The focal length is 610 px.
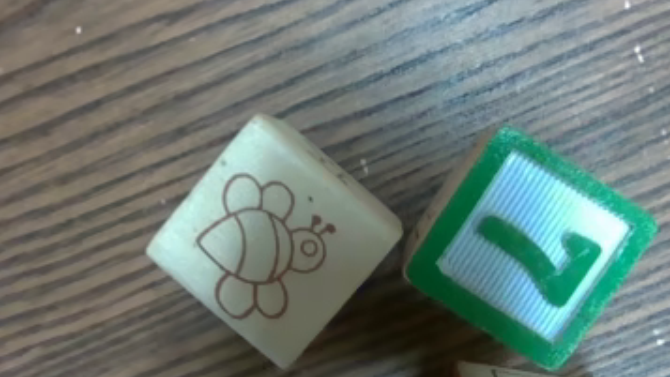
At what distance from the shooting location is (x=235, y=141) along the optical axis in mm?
98

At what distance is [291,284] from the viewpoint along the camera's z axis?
9.7 centimetres

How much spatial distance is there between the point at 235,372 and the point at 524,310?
0.217 ft

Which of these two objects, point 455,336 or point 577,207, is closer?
point 577,207

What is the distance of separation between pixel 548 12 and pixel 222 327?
0.093m

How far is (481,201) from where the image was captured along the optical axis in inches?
3.68

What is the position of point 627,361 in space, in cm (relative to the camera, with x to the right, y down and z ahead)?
(6.1, 3.6, 12.1)

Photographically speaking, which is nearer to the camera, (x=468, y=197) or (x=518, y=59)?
(x=468, y=197)

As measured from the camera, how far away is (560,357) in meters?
0.093

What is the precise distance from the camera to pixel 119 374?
0.133 m

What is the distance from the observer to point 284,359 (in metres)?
0.098

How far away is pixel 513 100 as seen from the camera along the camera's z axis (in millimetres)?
121

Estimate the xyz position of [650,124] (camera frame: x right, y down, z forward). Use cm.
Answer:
(6.3, -1.3, 11.8)

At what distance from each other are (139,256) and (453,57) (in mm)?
77

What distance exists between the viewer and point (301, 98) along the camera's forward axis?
0.415ft

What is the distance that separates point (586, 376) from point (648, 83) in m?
0.061

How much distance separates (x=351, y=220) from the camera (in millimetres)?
96

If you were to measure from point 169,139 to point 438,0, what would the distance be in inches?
2.43

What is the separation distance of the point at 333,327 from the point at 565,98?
6.7 cm

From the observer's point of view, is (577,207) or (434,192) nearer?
(577,207)

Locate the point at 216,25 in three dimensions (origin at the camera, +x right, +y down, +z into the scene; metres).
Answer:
(-0.024, -0.033, 0.128)
